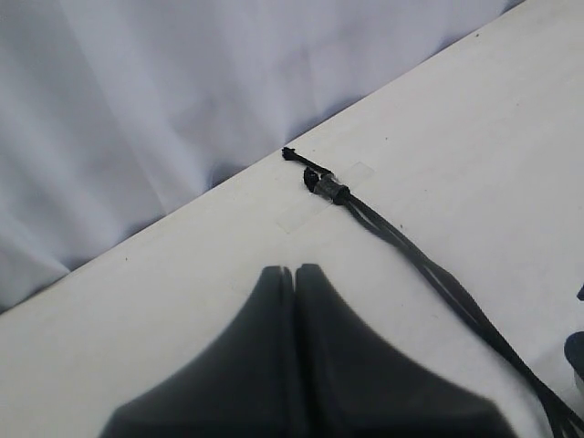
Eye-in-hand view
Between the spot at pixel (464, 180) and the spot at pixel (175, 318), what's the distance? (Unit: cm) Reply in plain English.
The direct distance between the spot at pixel (464, 180) and the spot at pixel (175, 318) works out to 36.7 cm.
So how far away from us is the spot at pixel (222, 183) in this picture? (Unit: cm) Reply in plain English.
The spot at pixel (222, 183) appears at a camera distance of 60.9 cm.
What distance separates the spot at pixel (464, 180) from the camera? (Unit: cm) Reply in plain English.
In this image, the depth of the spot at pixel (464, 180) is roughly 54.1 cm.
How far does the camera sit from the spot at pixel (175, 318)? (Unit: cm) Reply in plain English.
Along the camera's viewing axis, the spot at pixel (175, 318) is 48.0 cm out.
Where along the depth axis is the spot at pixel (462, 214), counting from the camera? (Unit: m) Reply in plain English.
The spot at pixel (462, 214) has a depth from the camera of 0.507 m.
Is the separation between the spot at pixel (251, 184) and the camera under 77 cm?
Yep
